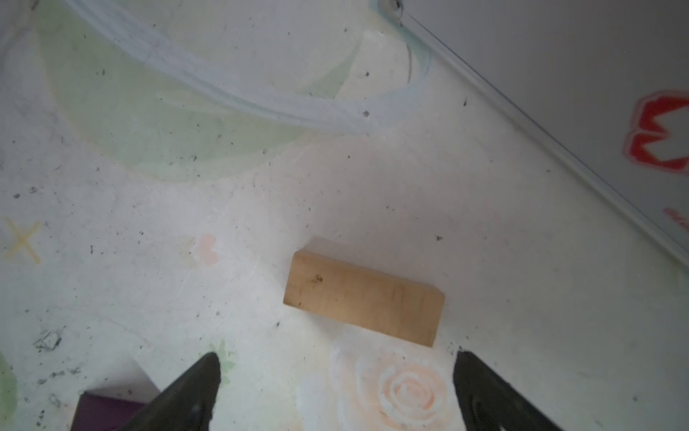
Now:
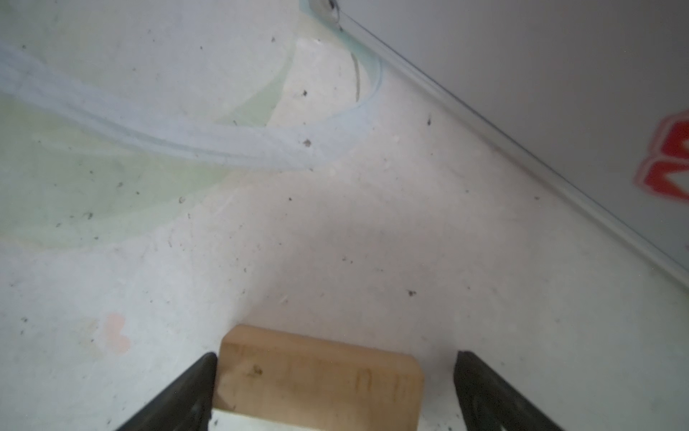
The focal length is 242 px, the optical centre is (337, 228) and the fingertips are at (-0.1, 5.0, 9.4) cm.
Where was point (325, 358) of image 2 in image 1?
[370, 274]
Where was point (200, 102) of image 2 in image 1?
[285, 76]
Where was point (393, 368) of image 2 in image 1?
[421, 287]
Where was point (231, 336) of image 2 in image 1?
[299, 253]
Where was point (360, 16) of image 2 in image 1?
[420, 16]
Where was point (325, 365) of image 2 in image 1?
[370, 279]
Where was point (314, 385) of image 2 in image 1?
[360, 293]
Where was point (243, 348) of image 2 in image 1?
[309, 261]
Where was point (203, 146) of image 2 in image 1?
[284, 111]
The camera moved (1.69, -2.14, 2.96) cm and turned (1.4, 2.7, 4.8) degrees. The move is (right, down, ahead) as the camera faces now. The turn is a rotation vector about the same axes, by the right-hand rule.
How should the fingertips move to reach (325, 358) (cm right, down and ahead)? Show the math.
In image 1: (370, 274)
Lens distortion: small, but non-square pixels can throw off triangulation
Estimated depth ~ 9.1 cm
Right of the camera ~ -0.5 cm
Down from the camera ~ 4.5 cm
Offset = (right, down, depth) - fingertips = (-0.5, 4.5, 9.1) - (-0.1, 5.0, 9.4) = (-0.4, -0.5, -0.3) cm
Would the fingertips close on that exact spot? yes
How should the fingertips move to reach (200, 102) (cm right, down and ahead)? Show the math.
In image 1: (285, 76)
Lens distortion: small
Corrected for the turn = (285, 76) rotated by (-1.4, -2.7, -4.8) degrees = (261, 88)
Disparity in x = 261 - 200 = 61 px
Pixels from centre = 261 - 337 = -76 px
Depth = (focal length * move right - pixels from centre * move ahead) / disparity = (242 * 1.69 - (-76) * 2.96) / 61 = (408.98 - (-224.96)) / 61 = 633.94 / 61 = 10.4 cm
Right of the camera ~ -5.9 cm
Down from the camera ~ -5.1 cm
Offset = (right, down, depth) - fingertips = (-5.9, -5.1, 10.4) - (-0.1, 5.0, 9.4) = (-5.8, -10.1, 1.0) cm
Would the fingertips close on that exact spot? no
